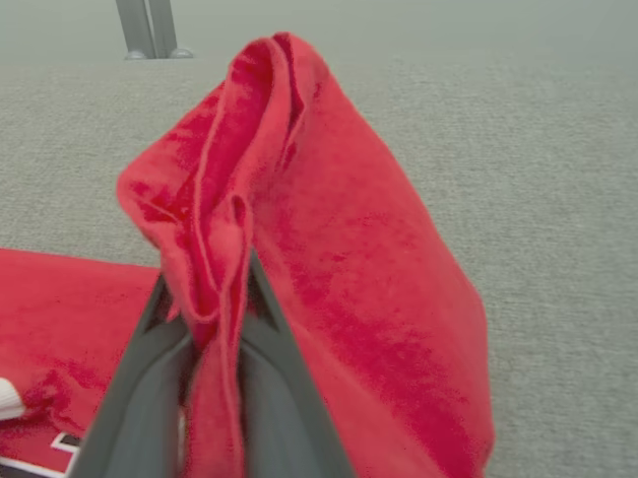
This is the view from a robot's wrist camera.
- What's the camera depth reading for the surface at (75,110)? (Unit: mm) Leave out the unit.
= 308
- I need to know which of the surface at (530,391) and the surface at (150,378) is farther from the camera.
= surface at (530,391)
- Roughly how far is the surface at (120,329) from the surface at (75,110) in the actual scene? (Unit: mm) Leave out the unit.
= 200
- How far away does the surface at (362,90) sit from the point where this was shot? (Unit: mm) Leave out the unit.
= 334
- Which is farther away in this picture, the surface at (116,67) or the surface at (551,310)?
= surface at (116,67)
